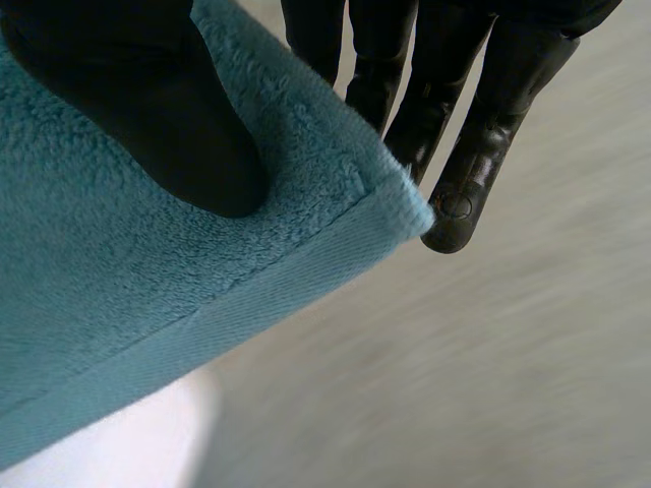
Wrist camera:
depth of point (646, 184)
Answer in cm. Format: JSON
Answer:
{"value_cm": 57.0}
If I'm looking through this camera, how far away is point (305, 320)? Answer in cm. Format: JSON
Answer:
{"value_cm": 62.5}
Tell me the distance from the camera to point (457, 425). Answer in cm. Format: JSON
Answer:
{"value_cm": 67.8}
Can you tell how far point (274, 392) is from the camera? Answer in cm. Format: JSON
Answer:
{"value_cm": 66.1}
I'd like the distance from the camera to point (414, 288). Answer in cm. Format: JSON
Answer:
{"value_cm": 61.2}
Based on this photo, what's the distance between point (305, 320) and point (646, 184)? Answer in cm. Format: JSON
Answer:
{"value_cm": 53.6}
